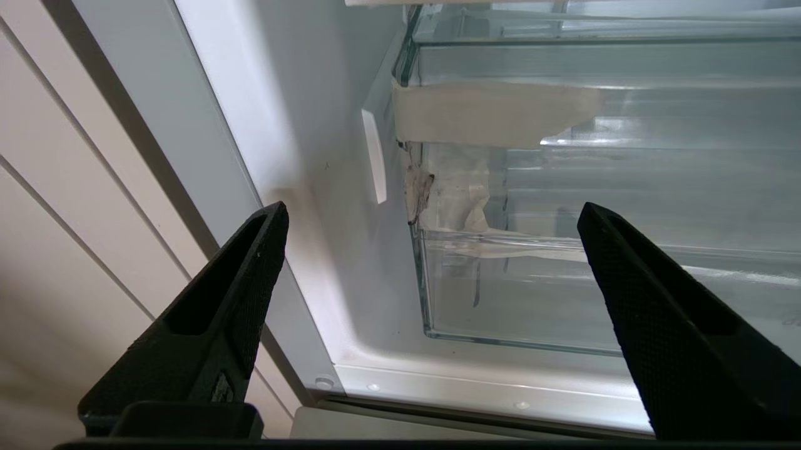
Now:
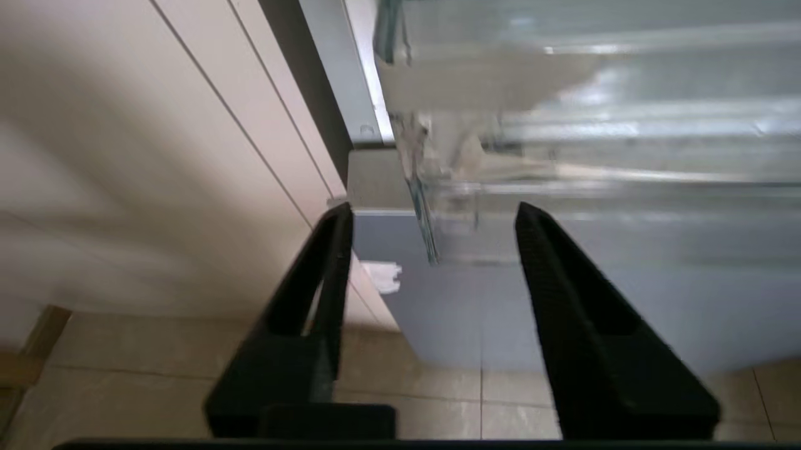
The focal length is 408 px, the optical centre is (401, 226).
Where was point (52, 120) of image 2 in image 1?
out of view
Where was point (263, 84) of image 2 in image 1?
hidden
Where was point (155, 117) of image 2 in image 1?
[64, 303]
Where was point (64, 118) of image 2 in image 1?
out of view
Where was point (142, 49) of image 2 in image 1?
[44, 241]
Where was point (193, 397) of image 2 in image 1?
out of view
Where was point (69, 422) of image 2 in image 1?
out of view
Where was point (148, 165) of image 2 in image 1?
[58, 344]
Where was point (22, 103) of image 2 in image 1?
out of view
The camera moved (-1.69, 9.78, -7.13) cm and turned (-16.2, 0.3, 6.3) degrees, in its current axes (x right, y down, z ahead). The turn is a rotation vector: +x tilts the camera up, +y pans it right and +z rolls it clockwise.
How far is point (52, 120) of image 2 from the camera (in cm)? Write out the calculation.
In image 1: out of view, so can't triangulate
Depth ≈ 38.1 cm
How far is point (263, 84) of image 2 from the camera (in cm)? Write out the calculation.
In image 1: hidden, so can't triangulate
Depth ≈ 32.7 cm
